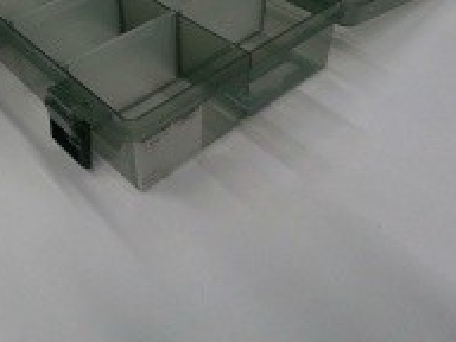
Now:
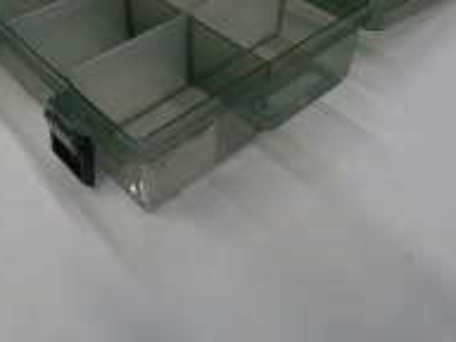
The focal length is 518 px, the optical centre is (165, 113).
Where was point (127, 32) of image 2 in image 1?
[119, 27]
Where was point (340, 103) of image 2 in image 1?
[317, 92]
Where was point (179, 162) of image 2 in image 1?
[169, 143]
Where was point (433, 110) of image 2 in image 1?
[403, 98]
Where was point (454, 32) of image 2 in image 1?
[424, 28]
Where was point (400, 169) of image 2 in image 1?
[372, 150]
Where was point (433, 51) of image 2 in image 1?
[404, 45]
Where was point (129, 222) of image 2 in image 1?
[123, 200]
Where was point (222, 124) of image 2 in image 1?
[208, 108]
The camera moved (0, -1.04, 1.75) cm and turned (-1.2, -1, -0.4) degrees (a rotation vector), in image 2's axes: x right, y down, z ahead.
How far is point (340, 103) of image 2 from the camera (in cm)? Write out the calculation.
Match in image 1: (317, 92)
Lens distortion: small
With the camera's turn undone = (317, 92) rotated by (1.2, 1, 0.4) degrees = (327, 82)
Parallax in y = 82 - 103 = -21 px
Pixels from centre = 82 - 113 = -31 px
Depth = (focal length * move down - pixels from centre * move ahead) / parallax = (518 * (-1.04) - (-31) * 1.75) / (-21) = (-538.72 - (-54.25)) / (-21) = -484.47 / (-21) = 23.1 cm
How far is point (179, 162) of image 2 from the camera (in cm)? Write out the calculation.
Match in image 1: (169, 143)
Lens distortion: small
With the camera's turn undone = (169, 143) rotated by (1.2, 1, 0.4) degrees = (178, 132)
Parallax in y = 132 - 162 = -30 px
Pixels from centre = 132 - 113 = 19 px
Depth = (focal length * move down - pixels from centre * move ahead) / parallax = (518 * (-1.04) - 19 * 1.75) / (-30) = (-538.72 - 33.25) / (-30) = -571.97 / (-30) = 19.1 cm
